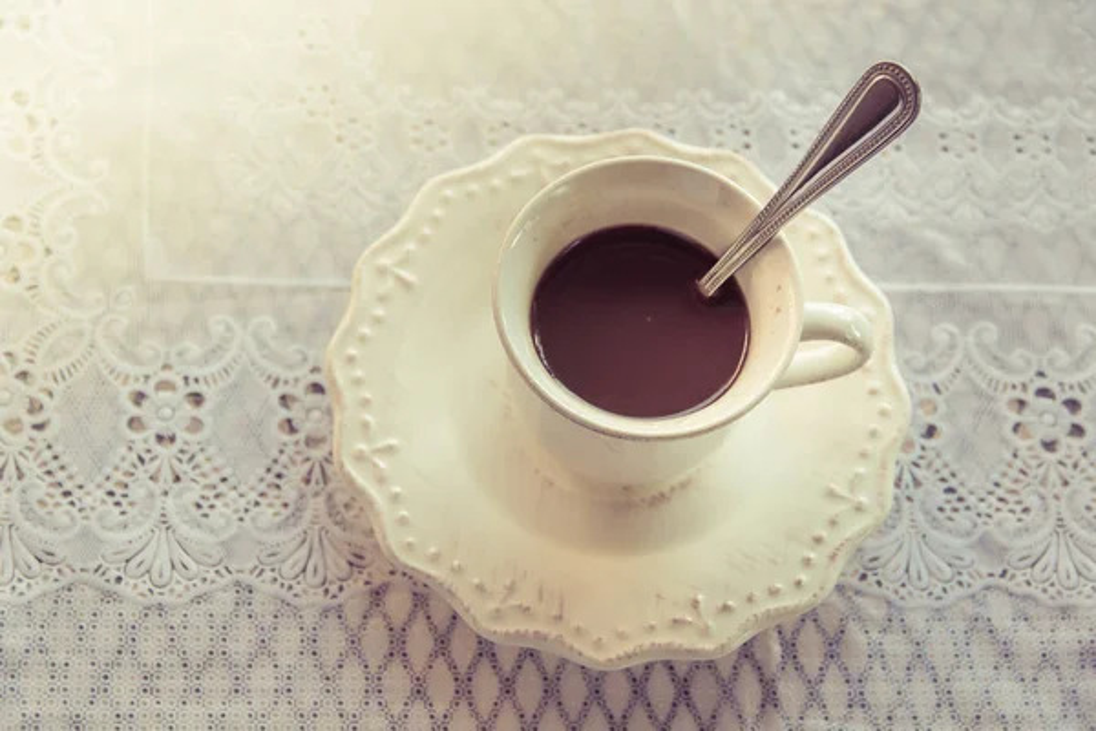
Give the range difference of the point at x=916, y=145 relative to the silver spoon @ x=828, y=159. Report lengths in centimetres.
around 11.7 cm

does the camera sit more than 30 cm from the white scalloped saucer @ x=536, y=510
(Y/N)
Y

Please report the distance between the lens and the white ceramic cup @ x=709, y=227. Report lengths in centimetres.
around 41.9 cm

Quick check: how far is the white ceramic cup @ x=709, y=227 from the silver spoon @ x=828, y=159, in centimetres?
around 4.3 cm

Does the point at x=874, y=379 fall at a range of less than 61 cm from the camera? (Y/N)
Y

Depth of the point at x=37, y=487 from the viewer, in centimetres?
around 46.2 cm

